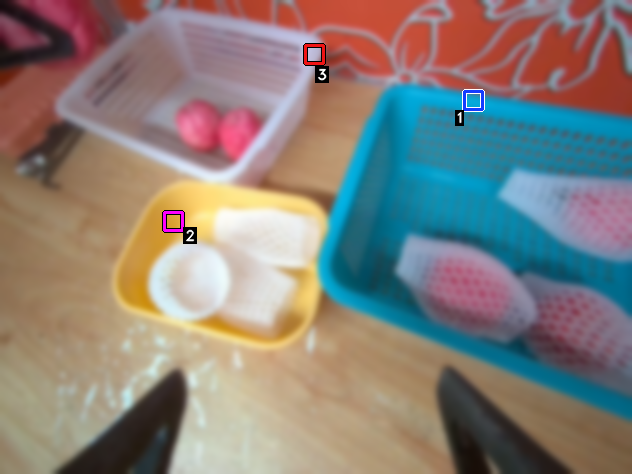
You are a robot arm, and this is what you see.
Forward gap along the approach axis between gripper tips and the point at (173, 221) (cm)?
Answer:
27.7 cm.
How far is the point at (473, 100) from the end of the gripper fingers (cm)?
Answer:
33.3 cm.
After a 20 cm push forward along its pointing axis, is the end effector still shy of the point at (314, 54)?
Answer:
Yes.
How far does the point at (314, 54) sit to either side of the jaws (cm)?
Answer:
0.2 cm left.
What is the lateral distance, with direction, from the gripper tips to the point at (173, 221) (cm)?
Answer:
20.1 cm left.
